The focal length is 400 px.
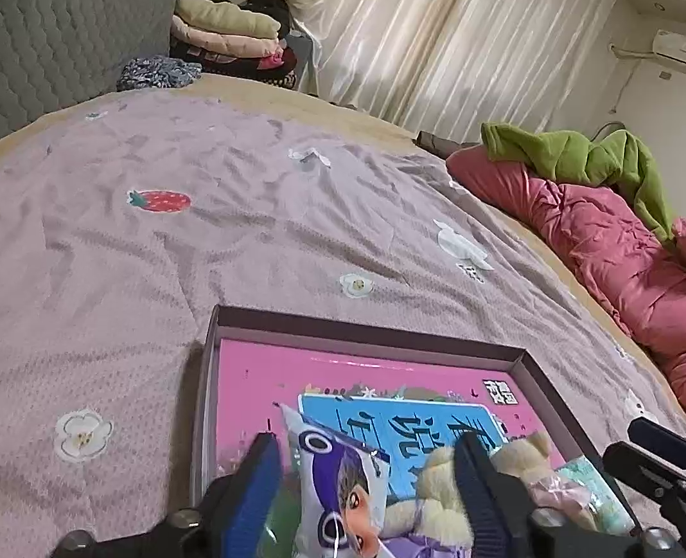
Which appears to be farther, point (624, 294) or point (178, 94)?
point (178, 94)

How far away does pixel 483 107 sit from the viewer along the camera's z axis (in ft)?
8.830

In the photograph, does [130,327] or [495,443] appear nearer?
[130,327]

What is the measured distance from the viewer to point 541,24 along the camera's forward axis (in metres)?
2.303

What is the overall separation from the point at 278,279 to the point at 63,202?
25.3 cm

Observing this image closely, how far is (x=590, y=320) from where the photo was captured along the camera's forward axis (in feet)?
1.911

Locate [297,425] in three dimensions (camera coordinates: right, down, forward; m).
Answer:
(-0.021, 0.065, 0.166)

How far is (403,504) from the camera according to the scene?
0.179 meters

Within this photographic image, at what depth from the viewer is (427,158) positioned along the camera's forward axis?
0.954m

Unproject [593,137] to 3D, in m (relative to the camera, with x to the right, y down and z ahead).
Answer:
(2.200, -1.371, 2.884)

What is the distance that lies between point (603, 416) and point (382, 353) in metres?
0.280

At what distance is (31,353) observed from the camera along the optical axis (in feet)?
0.628

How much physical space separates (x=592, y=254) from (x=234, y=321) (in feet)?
2.827

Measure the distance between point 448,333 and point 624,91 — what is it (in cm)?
357.5

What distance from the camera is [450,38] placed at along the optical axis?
92.51 inches

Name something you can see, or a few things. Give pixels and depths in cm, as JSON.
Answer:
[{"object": "crumpled pink quilt", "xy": [663, 301], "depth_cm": 66.1}]

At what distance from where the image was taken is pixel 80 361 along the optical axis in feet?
0.681

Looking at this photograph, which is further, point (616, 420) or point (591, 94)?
point (591, 94)
